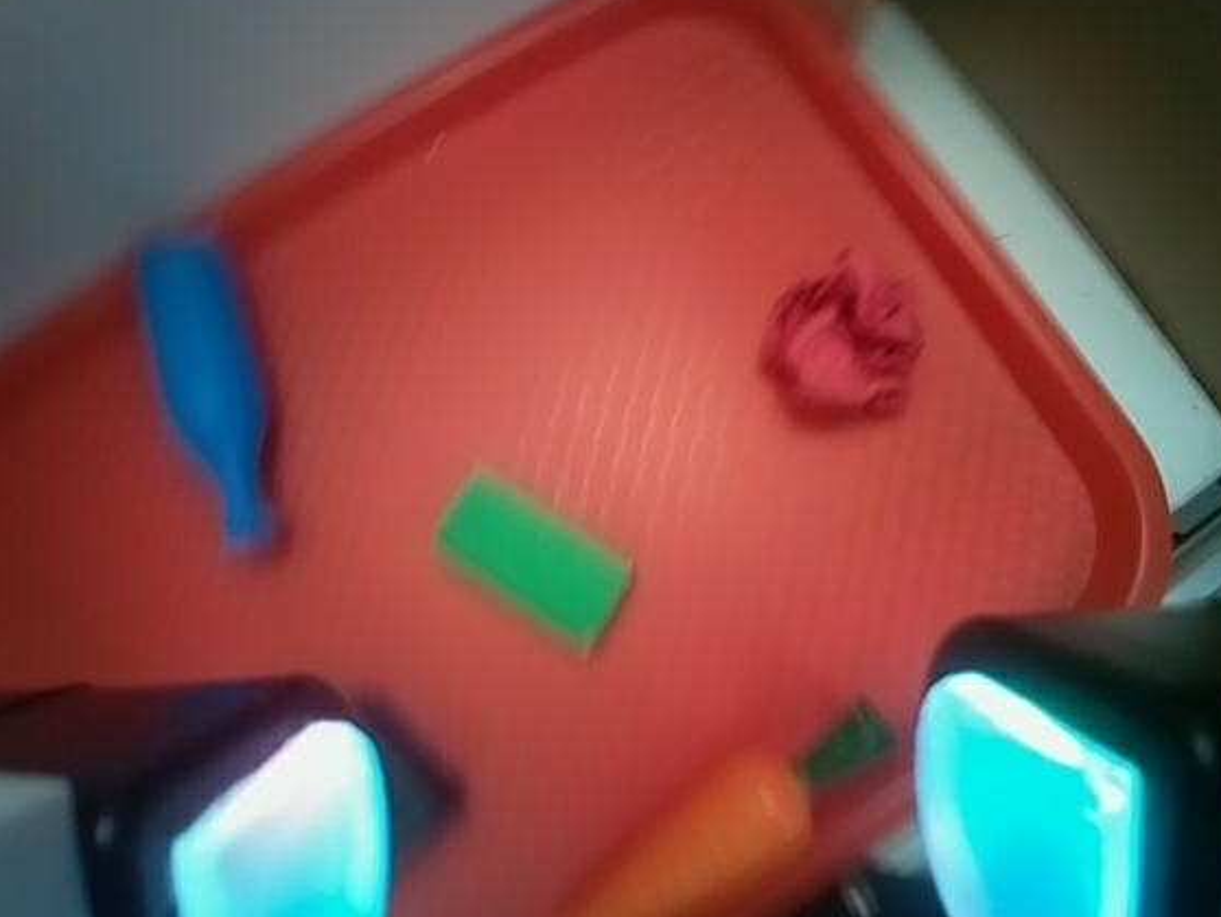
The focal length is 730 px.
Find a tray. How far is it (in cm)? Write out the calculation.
Position in the image: (524, 268)
Edges: (325, 137), (692, 782)
Span in pixels = sqrt((692 - 325)**2 + (782 - 137)**2) = 742 px
Real span ~ 26.9 cm
Depth = focal length * real span / span in pixels = 730 * 26.9 / 742 = 26.5 cm
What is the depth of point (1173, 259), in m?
0.238
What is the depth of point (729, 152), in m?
0.280
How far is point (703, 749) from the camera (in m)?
0.232
